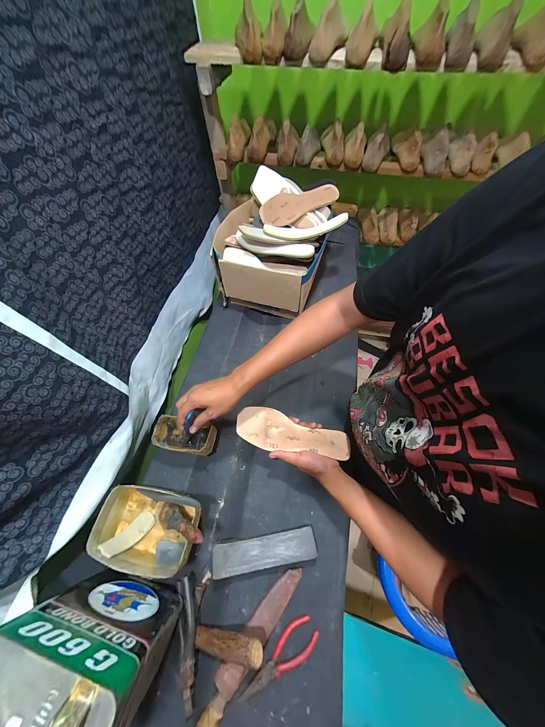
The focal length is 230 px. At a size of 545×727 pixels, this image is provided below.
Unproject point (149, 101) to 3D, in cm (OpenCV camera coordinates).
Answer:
(-30.7, -65.4, 57.8)

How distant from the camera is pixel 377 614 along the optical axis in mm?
1031

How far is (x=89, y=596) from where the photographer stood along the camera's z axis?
1.152 feet

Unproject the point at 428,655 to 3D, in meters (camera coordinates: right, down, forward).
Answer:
(0.387, 0.724, 0.573)

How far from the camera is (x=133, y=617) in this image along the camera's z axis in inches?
13.12

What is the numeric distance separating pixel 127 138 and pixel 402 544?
0.978m

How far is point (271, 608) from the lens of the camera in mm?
408

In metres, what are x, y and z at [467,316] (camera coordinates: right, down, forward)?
(0.181, -0.043, 0.215)

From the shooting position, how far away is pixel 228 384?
1.446 ft

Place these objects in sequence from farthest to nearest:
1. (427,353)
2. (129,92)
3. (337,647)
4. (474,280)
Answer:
(129,92) > (337,647) > (427,353) > (474,280)

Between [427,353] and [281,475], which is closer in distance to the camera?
[427,353]

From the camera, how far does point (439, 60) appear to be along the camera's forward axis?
0.537 meters

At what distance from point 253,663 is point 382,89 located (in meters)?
1.418

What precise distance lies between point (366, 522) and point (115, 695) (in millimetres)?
360

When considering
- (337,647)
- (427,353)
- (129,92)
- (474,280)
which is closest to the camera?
(474,280)

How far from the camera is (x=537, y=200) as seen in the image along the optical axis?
0.565 feet

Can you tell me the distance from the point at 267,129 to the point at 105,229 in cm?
61.2

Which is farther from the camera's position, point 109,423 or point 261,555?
point 109,423

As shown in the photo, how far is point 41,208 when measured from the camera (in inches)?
16.41

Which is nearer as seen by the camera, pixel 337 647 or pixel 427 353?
pixel 427 353

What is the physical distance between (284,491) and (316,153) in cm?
99.5

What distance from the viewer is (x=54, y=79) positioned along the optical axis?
39.3 cm

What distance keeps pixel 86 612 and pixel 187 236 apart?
97.4 cm
